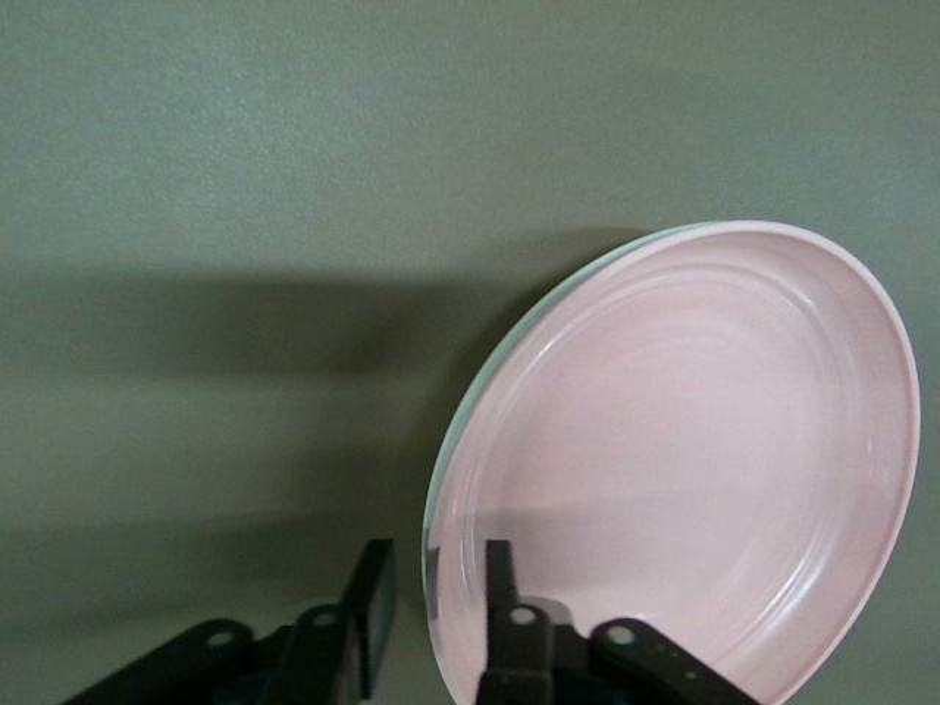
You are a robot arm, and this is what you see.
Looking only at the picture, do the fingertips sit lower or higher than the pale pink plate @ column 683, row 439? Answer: Lower.
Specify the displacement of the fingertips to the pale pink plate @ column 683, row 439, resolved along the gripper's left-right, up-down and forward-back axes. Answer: 8.4 cm right; 3.0 cm up; 4.0 cm forward.
